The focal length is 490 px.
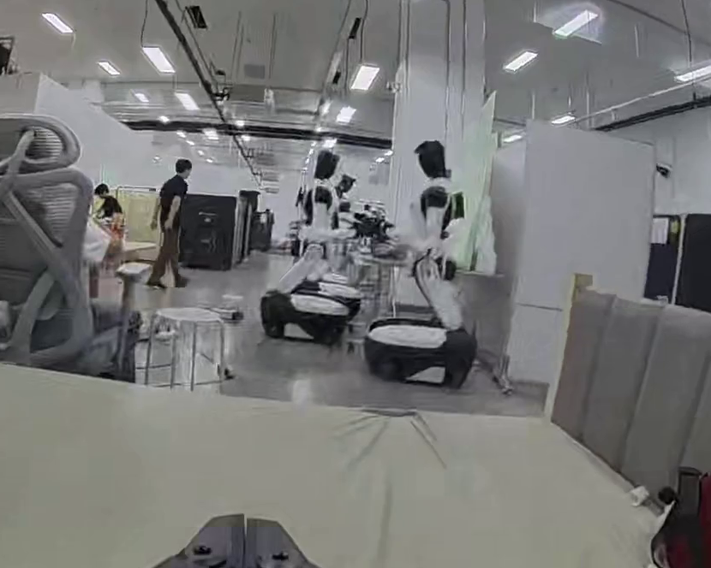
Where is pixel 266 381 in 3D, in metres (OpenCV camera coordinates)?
(-0.504, 0.563, 2.745)

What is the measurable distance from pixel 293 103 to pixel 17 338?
729.4 centimetres

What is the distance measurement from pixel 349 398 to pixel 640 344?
1899 mm

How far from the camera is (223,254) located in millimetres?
6901

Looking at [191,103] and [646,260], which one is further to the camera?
[191,103]

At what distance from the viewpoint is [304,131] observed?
7431 mm

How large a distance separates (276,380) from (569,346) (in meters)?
1.97

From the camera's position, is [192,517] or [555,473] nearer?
[192,517]

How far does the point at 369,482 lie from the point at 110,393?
612 millimetres

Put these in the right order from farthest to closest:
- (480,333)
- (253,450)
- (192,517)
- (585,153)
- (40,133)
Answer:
(480,333), (585,153), (40,133), (253,450), (192,517)

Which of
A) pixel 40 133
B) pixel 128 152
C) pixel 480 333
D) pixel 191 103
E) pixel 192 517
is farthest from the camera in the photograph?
pixel 191 103

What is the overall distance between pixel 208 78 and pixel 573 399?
7.91 m

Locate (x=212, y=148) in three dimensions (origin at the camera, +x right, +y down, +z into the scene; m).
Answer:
(-2.180, -2.167, 7.260)

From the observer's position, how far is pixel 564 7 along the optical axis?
6205mm

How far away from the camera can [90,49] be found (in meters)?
6.41

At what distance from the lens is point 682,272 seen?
12.537ft

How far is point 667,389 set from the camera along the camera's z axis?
786mm

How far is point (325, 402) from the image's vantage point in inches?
98.35

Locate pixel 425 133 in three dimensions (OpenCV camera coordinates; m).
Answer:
(0.908, -1.860, 5.898)

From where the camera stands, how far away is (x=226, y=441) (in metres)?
0.85

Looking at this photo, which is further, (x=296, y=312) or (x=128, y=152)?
(x=128, y=152)

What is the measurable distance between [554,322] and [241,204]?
16.822 ft

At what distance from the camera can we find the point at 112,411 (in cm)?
87.9
